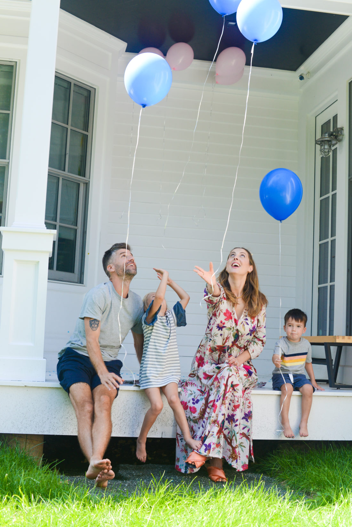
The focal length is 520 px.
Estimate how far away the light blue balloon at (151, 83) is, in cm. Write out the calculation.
Endpoints: (148, 53), (148, 106)
True size: about 31.4 cm
Size in the image = 106 - 53 = 53 px
Depth = focal length * true size / size in the image = 520 * 31.4 / 53 = 308.1 cm
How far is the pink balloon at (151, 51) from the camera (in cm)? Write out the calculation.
Endpoints: (138, 52), (164, 56)
True size: about 23.9 cm
Size in the image = sqrt((164 - 138)^2 + (56 - 52)^2) = 26 px
Depth = focal length * true size / size in the image = 520 * 23.9 / 26 = 478.0 cm
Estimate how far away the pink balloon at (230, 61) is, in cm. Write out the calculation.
Endpoints: (216, 61), (245, 61)
True size: about 28.2 cm
Size in the image = 245 - 216 = 29 px
Depth = focal length * true size / size in the image = 520 * 28.2 / 29 = 505.7 cm
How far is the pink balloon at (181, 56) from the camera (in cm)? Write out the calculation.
Endpoints: (179, 42), (179, 70)
True size: about 25.8 cm
Size in the image = 70 - 42 = 28 px
Depth = focal length * true size / size in the image = 520 * 25.8 / 28 = 479.1 cm
